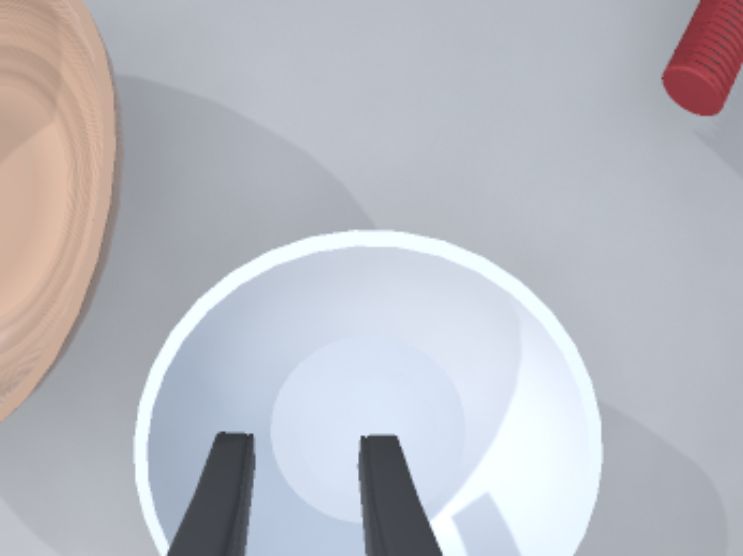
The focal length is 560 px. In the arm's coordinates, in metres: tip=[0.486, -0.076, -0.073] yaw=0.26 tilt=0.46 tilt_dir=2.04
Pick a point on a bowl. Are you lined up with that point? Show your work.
Bowl: at (348, 374)
Going straight down, the gripper lands at: (316, 426)
Error right in the image ~ 0.009 m
Error up in the image ~ 0.014 m
Image right, in the arm's axes = (cos(yaw), sin(yaw)) = (cos(0.26), sin(0.26)) = (0.966, 0.257)
Image up, in the arm's axes = (-sin(yaw), cos(yaw)) = (-0.257, 0.966)
Move = error right * image right + error up * image up = 0.009 * (0.966, 0.257) + 0.014 * (-0.257, 0.966) = (0.005, 0.016) m
Goal = tip + move = (0.486, -0.076) + (0.005, 0.016) = (0.491, -0.060) m
Length of the move = sqrt(0.005**2 + 0.016**2) = 0.017 m
Lined up (within 0.02 m)? 0.017 < 0.02, so yes
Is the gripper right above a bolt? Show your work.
Bolt: at (726, 16)
Going straight down, the gripper lands at: (316, 426)
Error right in the image ~ 0.114 m
Error up in the image ~ 0.114 m
Image right, in the arm's axes = (cos(yaw), sin(yaw)) = (cos(0.26), sin(0.26)) = (0.966, 0.257)
Image up, in the arm's axes = (-sin(yaw), cos(yaw)) = (-0.257, 0.966)
Move = error right * image right + error up * image up = 0.114 * (0.966, 0.257) + 0.114 * (-0.257, 0.966) = (0.081, 0.139) m
Goal = tip + move = (0.486, -0.076) + (0.081, 0.139) = (0.567, 0.063) m
Length of the move = sqrt(0.081**2 + 0.139**2) = 0.161 m
Lined up (within 0.02 m)? 0.161 >= 0.02, so no
